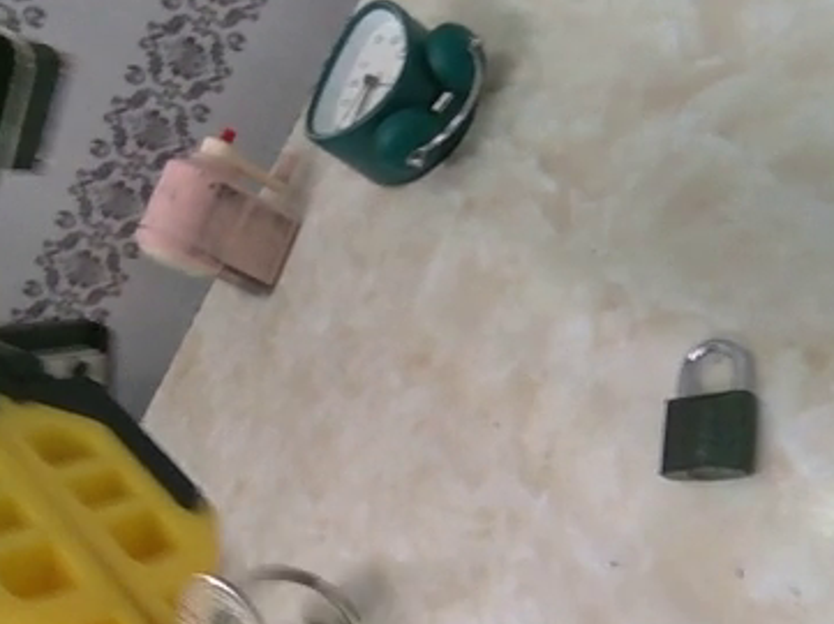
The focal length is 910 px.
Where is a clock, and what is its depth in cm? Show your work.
Location: (393, 102)
Endpoints: (361, 173), (426, 30)
Apparent span = sqrt((426 - 361)^2 + (173 - 30)^2) = 157 px
Actual span: about 8.1 cm
Distance from the camera = focal length * actual span / apparent span = 910 * 8.1 / 157 = 46.9 cm
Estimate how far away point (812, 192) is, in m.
0.319
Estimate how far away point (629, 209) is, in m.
0.384
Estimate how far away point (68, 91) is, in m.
0.650
